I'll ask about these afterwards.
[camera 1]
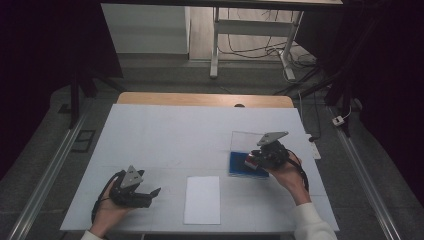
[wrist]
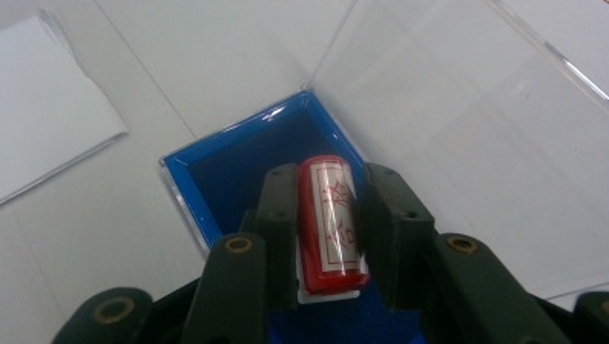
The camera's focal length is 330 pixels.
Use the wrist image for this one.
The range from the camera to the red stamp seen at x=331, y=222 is 3.8 in.
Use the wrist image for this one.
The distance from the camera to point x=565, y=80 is 8.4 in.
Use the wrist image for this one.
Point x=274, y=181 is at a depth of 3.8 in.
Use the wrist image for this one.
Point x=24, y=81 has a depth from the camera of 7.2 in.
